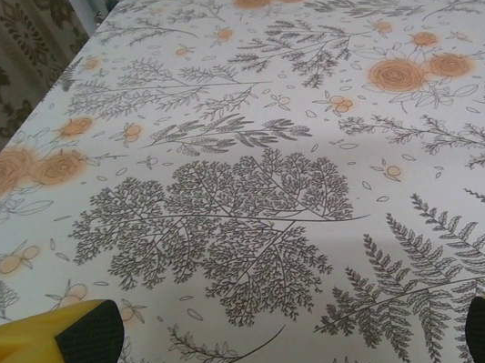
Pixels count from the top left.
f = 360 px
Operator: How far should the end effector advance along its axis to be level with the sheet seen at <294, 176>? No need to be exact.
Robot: The sheet seen at <294, 176> is 12 centimetres ahead.
